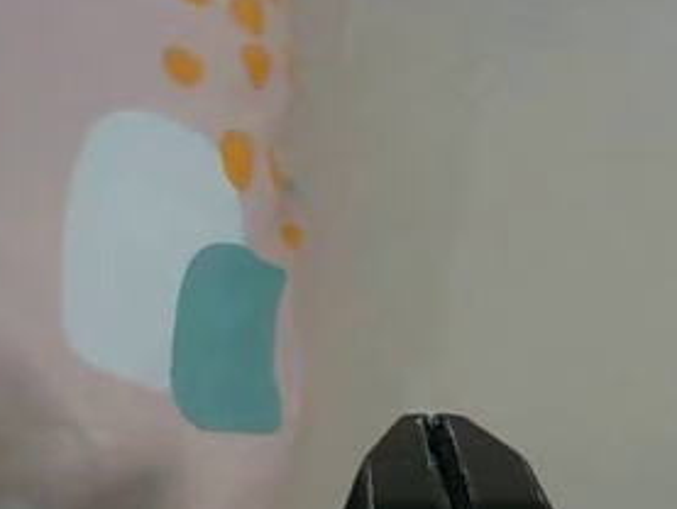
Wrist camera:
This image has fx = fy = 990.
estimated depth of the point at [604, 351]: 34.2 centimeters
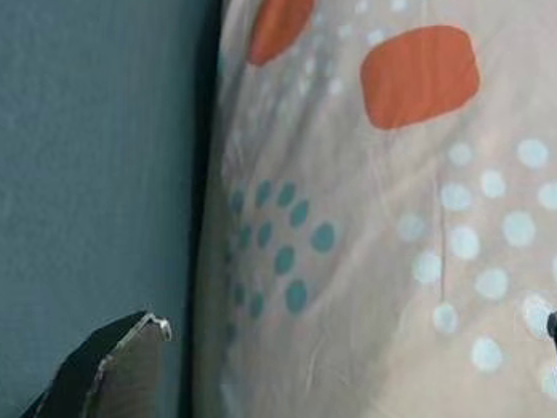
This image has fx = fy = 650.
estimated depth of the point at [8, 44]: 21.6 centimeters
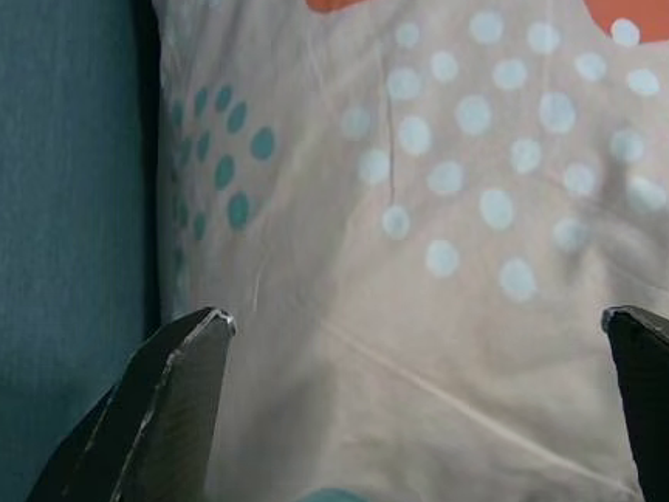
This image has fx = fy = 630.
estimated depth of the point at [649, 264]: 20.6 centimeters
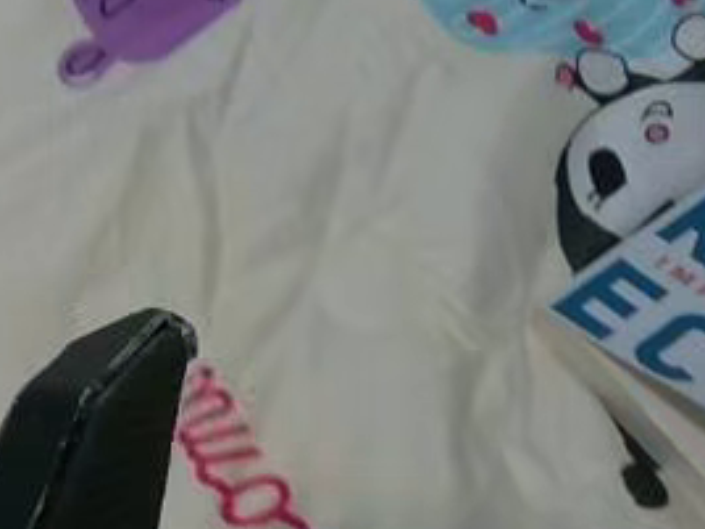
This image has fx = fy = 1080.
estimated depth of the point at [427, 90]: 41.9 centimeters
